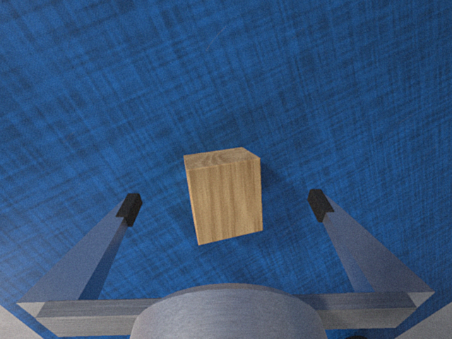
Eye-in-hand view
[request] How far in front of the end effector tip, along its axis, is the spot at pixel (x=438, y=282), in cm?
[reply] 3.9 cm.
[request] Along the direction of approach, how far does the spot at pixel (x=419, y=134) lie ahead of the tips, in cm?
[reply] 7.7 cm.
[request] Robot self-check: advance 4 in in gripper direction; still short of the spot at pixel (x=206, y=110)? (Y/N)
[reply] N.
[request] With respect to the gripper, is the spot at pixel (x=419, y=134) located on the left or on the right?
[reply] Right.
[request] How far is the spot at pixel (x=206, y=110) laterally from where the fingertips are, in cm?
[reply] 1.2 cm to the left.
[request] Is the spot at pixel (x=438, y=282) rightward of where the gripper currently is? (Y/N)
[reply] Y.
